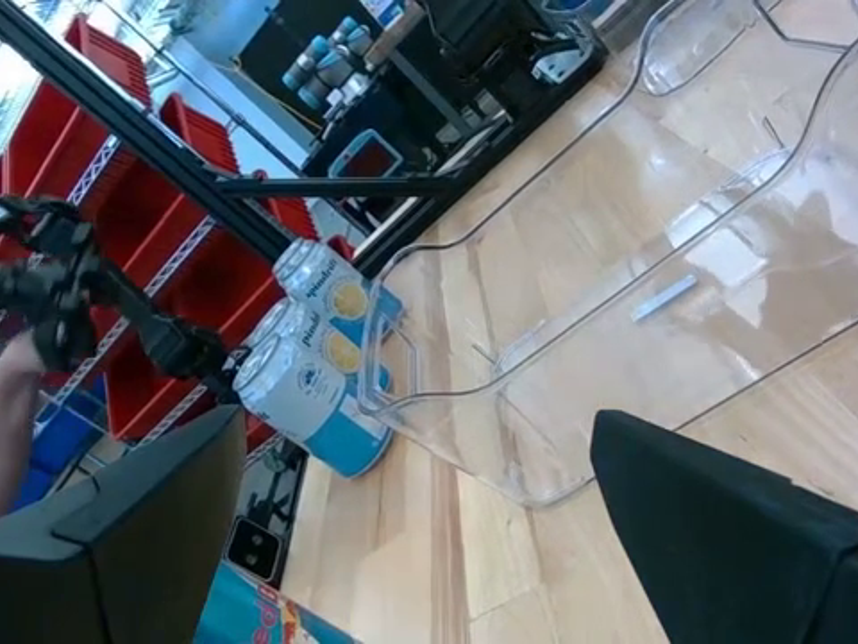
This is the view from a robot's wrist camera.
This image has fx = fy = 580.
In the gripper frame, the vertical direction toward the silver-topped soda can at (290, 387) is down.
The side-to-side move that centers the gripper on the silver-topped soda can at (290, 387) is 6.7 centimeters left.
